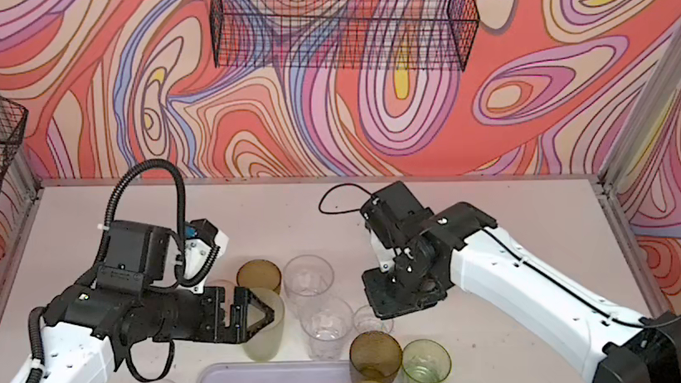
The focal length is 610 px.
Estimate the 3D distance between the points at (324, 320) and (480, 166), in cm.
51.0
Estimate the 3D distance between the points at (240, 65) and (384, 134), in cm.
31.6
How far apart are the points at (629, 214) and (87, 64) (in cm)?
108.0
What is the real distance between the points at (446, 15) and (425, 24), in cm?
8.1
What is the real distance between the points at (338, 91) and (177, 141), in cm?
33.2
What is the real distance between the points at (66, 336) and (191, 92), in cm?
67.0
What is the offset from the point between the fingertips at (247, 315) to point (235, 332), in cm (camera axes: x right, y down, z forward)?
-0.5, 0.6, -10.3
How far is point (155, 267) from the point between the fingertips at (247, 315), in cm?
18.5
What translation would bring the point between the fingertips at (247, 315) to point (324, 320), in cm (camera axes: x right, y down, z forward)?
11.1, 3.2, 19.2
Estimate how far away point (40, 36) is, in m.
1.02
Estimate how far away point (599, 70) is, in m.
1.09
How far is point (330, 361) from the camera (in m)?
0.97
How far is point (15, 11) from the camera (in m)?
0.98
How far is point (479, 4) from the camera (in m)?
0.99
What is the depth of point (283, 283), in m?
0.99
